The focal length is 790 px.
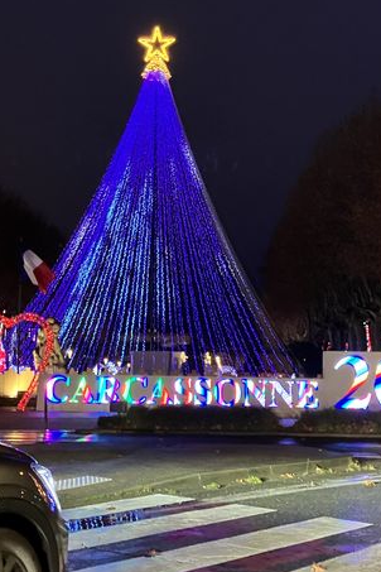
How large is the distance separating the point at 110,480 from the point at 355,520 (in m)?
3.40

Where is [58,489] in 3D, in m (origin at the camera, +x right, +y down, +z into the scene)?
(-1.62, 2.49, 9.69)

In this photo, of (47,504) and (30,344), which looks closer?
(47,504)

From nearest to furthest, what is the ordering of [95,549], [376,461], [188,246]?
[95,549] < [376,461] < [188,246]

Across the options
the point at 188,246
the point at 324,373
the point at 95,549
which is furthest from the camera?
the point at 188,246

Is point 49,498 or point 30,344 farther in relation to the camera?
point 30,344

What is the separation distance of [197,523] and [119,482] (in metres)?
2.27

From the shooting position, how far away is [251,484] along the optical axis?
10996 mm

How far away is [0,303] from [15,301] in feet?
3.99

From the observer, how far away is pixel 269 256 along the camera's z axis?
47866 millimetres

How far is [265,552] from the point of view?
7.02 metres

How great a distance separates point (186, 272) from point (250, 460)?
16.4 metres

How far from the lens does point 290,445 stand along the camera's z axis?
16202mm

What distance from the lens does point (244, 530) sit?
7.90m

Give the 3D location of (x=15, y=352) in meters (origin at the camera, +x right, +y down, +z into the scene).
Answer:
(-6.68, 2.56, 30.20)

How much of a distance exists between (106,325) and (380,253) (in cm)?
1189

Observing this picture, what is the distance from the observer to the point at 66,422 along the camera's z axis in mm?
22470

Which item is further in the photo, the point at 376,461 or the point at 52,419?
the point at 52,419

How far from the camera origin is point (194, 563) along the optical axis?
658cm

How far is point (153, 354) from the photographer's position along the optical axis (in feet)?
97.9

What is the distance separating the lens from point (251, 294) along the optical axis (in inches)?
1073

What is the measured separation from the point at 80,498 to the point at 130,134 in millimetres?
18035

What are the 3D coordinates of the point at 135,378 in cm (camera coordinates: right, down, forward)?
(-173, 290, 2494)
